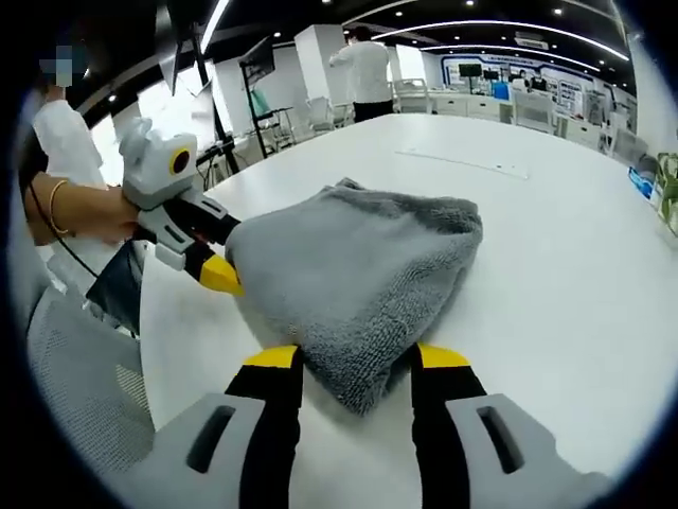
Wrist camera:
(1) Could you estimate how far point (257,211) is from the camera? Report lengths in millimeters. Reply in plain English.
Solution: The range from the camera to point (257,211) is 364 mm.
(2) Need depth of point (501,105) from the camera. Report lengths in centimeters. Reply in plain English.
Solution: The distance between the lens and point (501,105) is 165.4 cm.
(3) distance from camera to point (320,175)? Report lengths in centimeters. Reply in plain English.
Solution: From where the picture was taken, point (320,175) is about 43.1 cm away.
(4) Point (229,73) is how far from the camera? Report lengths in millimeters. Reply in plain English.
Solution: The z-distance from the camera to point (229,73) is 3099 mm.
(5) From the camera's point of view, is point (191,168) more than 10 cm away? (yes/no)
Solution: Yes
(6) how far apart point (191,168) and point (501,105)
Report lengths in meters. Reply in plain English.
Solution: The direct distance between point (191,168) and point (501,105) works out to 2.747 m.
